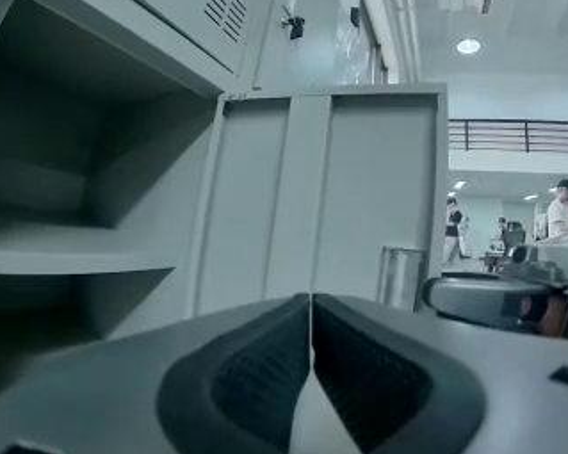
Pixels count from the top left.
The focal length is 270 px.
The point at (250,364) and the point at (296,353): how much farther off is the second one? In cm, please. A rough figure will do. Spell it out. Three centimetres.
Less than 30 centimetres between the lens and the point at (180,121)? No.
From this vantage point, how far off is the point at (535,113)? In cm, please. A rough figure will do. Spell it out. Three hundred seventy-eight centimetres.
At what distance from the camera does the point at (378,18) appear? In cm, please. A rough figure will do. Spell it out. Three hundred sixty-one centimetres.
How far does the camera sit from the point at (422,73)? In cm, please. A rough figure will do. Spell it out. Four hundred ninety centimetres.
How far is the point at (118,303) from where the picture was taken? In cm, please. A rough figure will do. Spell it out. Forty-three centimetres.
